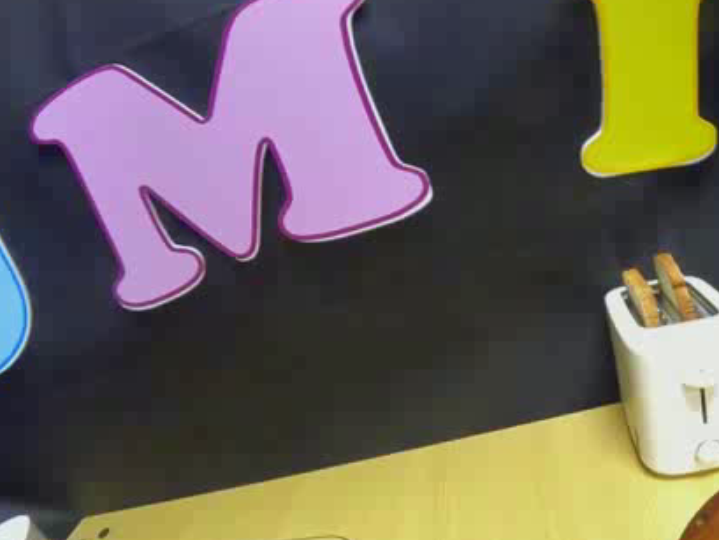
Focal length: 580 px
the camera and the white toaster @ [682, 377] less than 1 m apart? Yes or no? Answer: Yes.
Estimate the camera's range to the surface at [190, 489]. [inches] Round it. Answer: 30
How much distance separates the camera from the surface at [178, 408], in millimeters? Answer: 691
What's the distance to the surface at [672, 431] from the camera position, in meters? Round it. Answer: 0.44
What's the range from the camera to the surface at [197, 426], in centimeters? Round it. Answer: 70
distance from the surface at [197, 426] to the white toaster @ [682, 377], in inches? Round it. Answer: 23
